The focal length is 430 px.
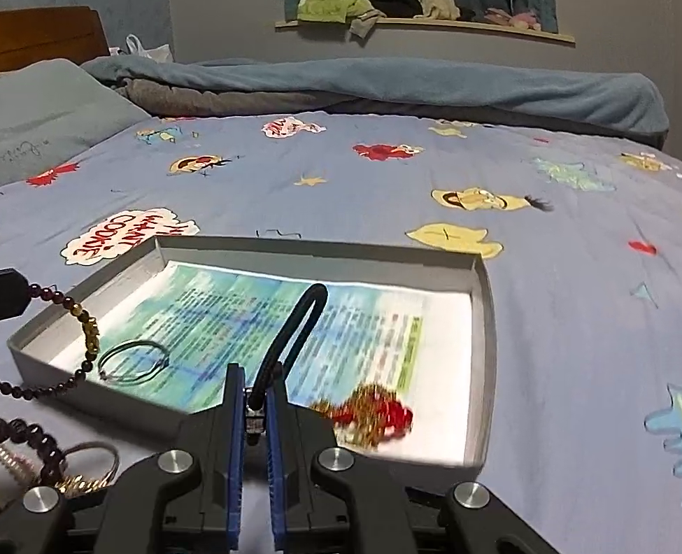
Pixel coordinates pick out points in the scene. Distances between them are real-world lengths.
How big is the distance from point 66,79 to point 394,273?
1.221 meters

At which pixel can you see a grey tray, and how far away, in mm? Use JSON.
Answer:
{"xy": [487, 305], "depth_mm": 259}

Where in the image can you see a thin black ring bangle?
(298, 326)

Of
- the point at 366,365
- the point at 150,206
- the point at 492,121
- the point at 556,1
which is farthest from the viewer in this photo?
the point at 556,1

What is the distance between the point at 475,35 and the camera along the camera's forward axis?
1915 mm

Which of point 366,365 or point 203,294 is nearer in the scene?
point 366,365

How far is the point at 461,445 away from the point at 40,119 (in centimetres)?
112.2

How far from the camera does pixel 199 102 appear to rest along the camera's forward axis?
1.153 meters

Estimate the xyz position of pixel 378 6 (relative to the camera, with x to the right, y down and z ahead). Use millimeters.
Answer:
(268, -1427, 1977)

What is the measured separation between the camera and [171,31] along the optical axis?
210.3 cm

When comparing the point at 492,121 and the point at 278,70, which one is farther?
the point at 278,70

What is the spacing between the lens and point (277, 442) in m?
0.086

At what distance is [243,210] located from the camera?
51.6cm

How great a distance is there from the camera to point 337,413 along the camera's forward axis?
228 mm

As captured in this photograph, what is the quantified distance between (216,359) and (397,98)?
3.274 ft

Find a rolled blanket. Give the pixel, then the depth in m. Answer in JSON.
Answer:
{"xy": [396, 88], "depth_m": 1.077}

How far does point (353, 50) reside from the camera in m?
2.084

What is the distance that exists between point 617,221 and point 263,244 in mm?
436

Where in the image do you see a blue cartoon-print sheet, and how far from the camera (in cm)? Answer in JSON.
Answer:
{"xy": [606, 375], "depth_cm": 23.7}

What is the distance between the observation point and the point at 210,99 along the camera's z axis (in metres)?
1.145

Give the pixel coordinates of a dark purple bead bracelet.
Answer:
(25, 392)

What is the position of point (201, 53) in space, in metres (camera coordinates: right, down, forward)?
(-0.765, -1.330, 2.200)
